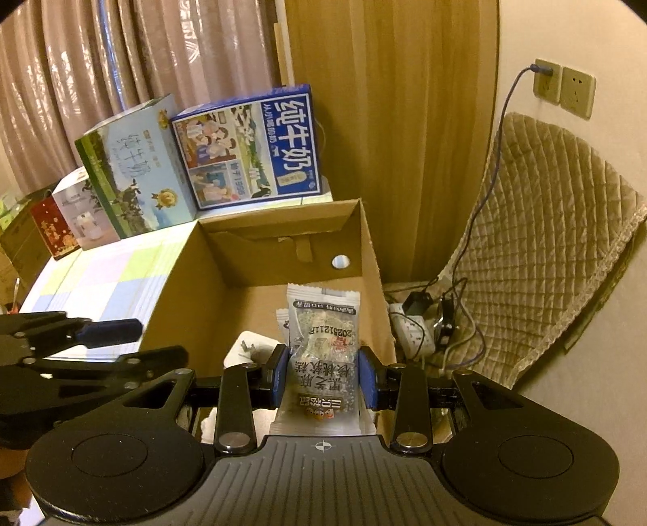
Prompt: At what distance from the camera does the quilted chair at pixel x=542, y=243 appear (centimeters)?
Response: 48.1

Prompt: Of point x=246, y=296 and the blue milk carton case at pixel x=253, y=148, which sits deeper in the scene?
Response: blue milk carton case at pixel x=253, y=148

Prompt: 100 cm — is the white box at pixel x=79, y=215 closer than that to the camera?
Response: Yes

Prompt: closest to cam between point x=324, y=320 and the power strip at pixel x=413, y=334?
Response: point x=324, y=320

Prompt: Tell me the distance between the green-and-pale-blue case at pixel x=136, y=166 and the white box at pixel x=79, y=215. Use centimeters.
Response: 21.2

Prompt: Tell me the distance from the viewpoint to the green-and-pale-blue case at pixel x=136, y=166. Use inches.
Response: 19.2

